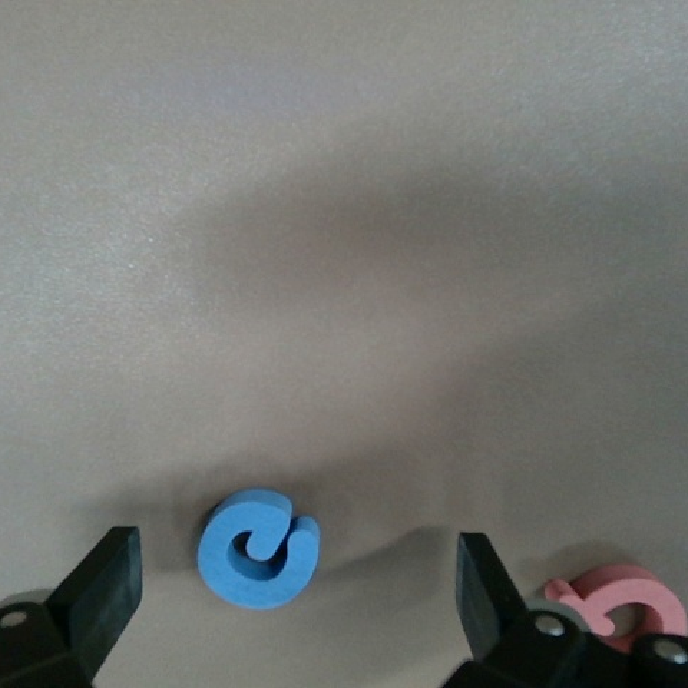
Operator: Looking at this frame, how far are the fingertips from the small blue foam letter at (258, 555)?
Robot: 20 millimetres
